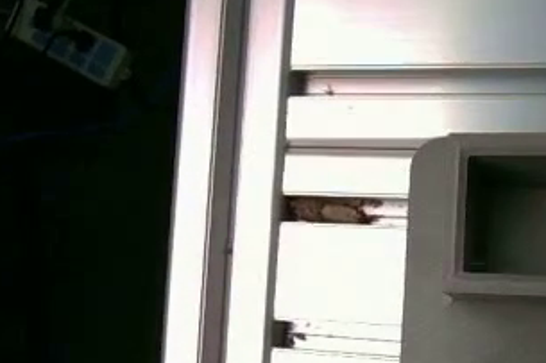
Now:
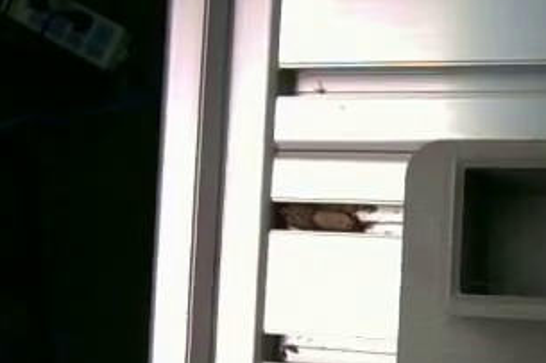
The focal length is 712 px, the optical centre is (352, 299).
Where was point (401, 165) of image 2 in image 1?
[406, 160]
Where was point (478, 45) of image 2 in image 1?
[481, 50]
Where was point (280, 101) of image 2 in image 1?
[291, 100]
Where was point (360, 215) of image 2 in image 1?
[366, 209]
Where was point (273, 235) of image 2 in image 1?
[283, 226]
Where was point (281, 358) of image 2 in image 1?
[290, 344]
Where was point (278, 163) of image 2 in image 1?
[289, 159]
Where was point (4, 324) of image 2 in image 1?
[0, 338]
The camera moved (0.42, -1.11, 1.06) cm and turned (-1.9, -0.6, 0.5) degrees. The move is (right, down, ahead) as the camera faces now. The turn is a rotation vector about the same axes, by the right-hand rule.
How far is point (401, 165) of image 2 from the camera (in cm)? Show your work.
Same point in image 1: (406, 160)
Lens distortion: small
With the camera's turn undone = (406, 160) rotated by (1.9, 0.6, -0.5) degrees = (413, 135)
Disparity in y = 135 − 165 = -30 px
Pixels from centre = 135 − 299 = -164 px
Depth = (focal length × move down − pixels from centre × move ahead) ÷ disparity = (712 × (-1.11) − (-164) × 1.06) ÷ (-30) = (-790.32 − (-173.84)) ÷ (-30) = -616.48 ÷ (-30) = 20.5 cm
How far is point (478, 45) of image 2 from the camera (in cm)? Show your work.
Same point in image 1: (481, 50)
Lens distortion: small
With the camera's turn undone = (481, 50) rotated by (1.9, 0.6, -0.5) degrees = (488, 21)
Disparity in y = 21 − 45 = -24 px
Pixels from centre = 21 − 299 = -278 px
Depth = (focal length × move down − pixels from centre × move ahead) ÷ disparity = (712 × (-1.11) − (-278) × 1.06) ÷ (-24) = (-790.32 − (-294.68)) ÷ (-24) = -495.64 ÷ (-24) = 20.7 cm
